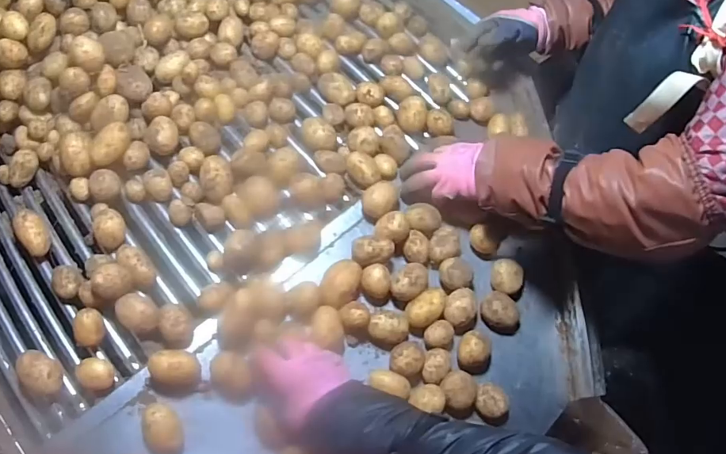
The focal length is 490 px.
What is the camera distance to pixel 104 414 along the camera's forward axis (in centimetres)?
52.3

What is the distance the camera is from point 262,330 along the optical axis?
0.578m

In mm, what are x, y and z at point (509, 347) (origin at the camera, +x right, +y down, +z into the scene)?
(213, 171, 668)

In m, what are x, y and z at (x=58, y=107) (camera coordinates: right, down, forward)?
(-0.464, -0.185, 0.630)

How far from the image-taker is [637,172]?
1.442ft

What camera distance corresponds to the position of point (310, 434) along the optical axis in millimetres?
499

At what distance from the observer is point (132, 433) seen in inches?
20.63

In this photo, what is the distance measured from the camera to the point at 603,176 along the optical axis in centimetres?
48.0

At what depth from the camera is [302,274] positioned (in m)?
0.619

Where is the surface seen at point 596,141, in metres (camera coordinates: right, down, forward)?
(0.317, -0.113, 0.599)

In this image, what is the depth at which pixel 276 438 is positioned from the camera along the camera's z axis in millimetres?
540

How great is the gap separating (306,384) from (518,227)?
41.9 cm

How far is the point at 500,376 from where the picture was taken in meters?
0.650
